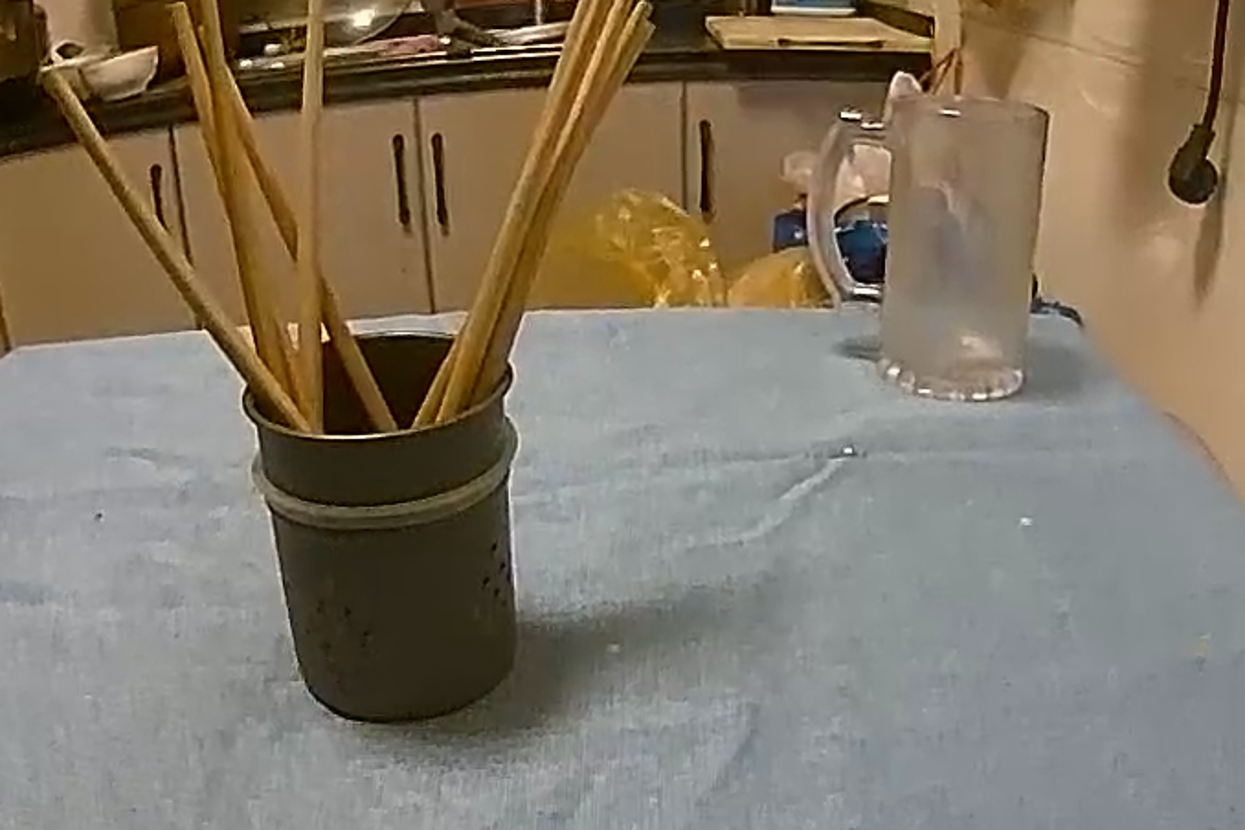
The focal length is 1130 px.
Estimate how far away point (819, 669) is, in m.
0.370
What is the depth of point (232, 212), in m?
0.303
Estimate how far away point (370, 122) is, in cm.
140.1
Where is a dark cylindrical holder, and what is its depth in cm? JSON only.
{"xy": [395, 526], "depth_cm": 30.2}
